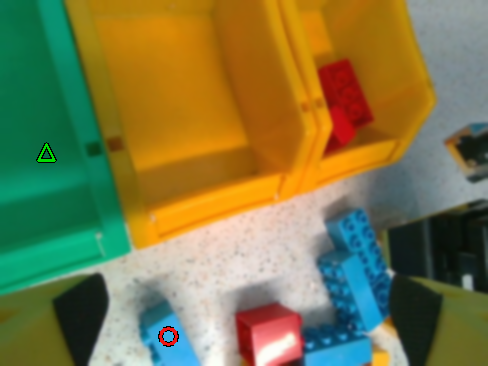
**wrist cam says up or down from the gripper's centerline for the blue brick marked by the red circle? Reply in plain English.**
In my own camera frame, to point at the blue brick marked by the red circle I have to go down.

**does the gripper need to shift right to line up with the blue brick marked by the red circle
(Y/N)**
N.

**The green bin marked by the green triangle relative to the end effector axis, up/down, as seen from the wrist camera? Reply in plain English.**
In the tool frame, the up-or-down offset from the tool line to the green bin marked by the green triangle is 0.002 m up.

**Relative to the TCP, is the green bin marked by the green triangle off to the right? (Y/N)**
N.

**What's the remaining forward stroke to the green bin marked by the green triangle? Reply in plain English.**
Along the tool axis, the green bin marked by the green triangle sits beyond the tool tip by 0.112 m.

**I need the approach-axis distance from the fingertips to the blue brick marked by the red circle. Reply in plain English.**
Along where the gripper points, the separation between its tips and the blue brick marked by the red circle is 0.051 m.

